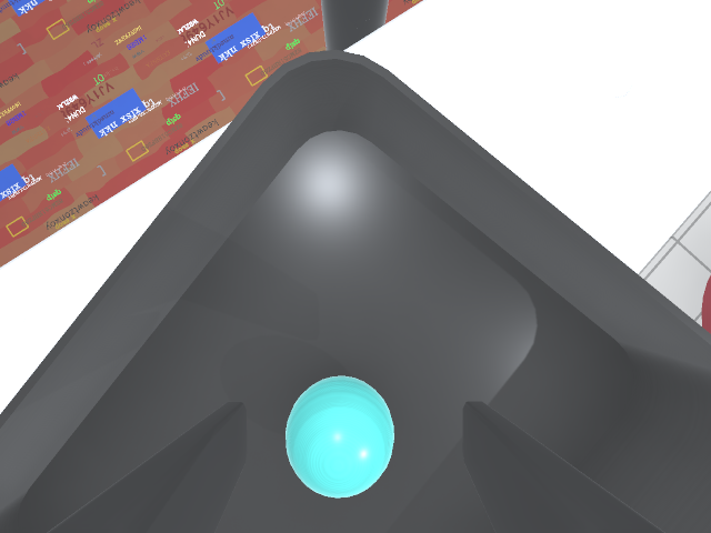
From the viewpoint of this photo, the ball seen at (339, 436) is 10 cm away.
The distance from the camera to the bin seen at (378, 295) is 14 cm.
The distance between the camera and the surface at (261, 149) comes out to 11 cm.
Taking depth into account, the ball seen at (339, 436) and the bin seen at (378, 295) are 6 cm apart.
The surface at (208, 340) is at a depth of 14 cm.
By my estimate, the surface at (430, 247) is 14 cm from the camera.
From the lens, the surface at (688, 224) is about 15 cm away.
